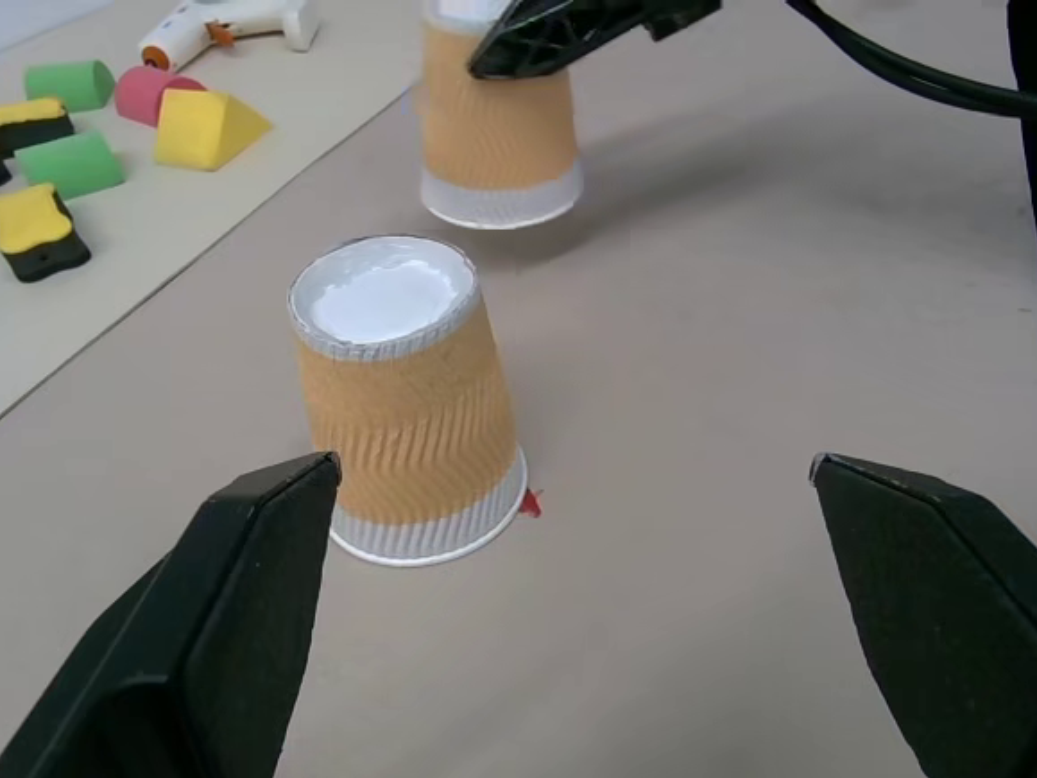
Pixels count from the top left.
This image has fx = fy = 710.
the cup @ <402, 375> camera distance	18 centimetres
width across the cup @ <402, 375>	6 centimetres
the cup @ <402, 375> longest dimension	10 centimetres
